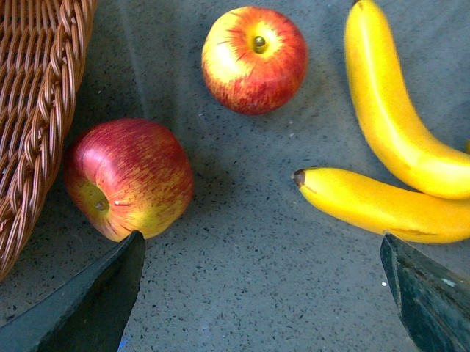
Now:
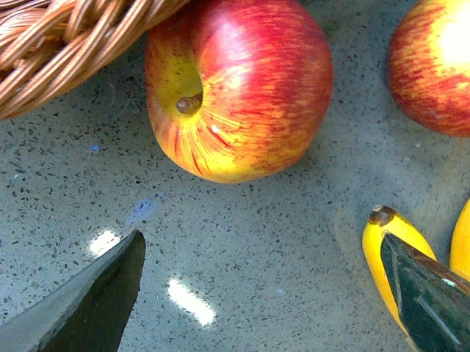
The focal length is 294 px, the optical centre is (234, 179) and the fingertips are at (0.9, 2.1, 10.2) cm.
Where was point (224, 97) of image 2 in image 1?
[107, 183]
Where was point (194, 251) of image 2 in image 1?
[204, 302]
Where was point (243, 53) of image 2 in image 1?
[99, 158]
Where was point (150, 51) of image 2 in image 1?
[70, 195]
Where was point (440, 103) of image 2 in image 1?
[246, 97]
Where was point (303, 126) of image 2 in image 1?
[161, 166]
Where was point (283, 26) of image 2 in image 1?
[111, 134]
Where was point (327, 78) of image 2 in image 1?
[160, 136]
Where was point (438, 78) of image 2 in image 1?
[231, 89]
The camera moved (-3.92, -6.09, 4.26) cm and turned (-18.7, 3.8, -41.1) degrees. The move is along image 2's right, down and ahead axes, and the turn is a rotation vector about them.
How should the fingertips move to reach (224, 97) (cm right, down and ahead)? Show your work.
In image 1: (107, 183)
Lens distortion: small
Corrected for the turn = (107, 183) rotated by (18.7, -3.8, 41.1) degrees = (139, -16)
Shift in y = -16 − 97 = -113 px
Pixels from centre = -16 − 179 = -195 px
Depth = (focal length × move down − pixels from centre × move ahead) ÷ shift = (294 × (-6.09) − (-195) × 4.26) ÷ (-113) = (-1790.46 − (-830.7)) ÷ (-113) = -959.76 ÷ (-113) = 8.5 cm
Right of the camera = (x − centre x) × depth ÷ focal length = (224 − 234) × 8.5 ÷ 294 = -0.3 cm
Down from the camera = (y − centre y) × depth ÷ focal length = (97 − 179) × 8.5 ÷ 294 = -2.4 cm
Offset = (right, down, depth) − fingertips = (-0.3, -2.4, 8.5) − (0.9, 2.1, 10.2) = (-1.2, -4.5, -1.7) cm
Between the fingers? no
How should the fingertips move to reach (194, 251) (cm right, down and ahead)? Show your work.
In image 1: (204, 302)
Lens distortion: small
Corrected for the turn = (204, 302) rotated by (18.7, -3.8, 41.1) degrees = (150, 155)
Shift in y = 155 − 251 = -96 px
Pixels from centre = 155 − 179 = -24 px
Depth = (focal length × move down − pixels from centre × move ahead) ÷ shift = (294 × (-6.09) − (-24) × 4.26) ÷ (-96) = (-1790.46 − (-102.24)) ÷ (-96) = -1688.22 ÷ (-96) = 17.6 cm
Right of the camera = (x − centre x) × depth ÷ focal length = (194 − 234) × 17.6 ÷ 294 = -2.4 cm
Down from the camera = (y − centre y) × depth ÷ focal length = (251 − 179) × 17.6 ÷ 294 = 4.3 cm
Offset = (right, down, depth) − fingertips = (-2.4, 4.3, 17.6) − (0.9, 2.1, 10.2) = (-3.3, 2.2, 7.4) cm
Between the fingers? no
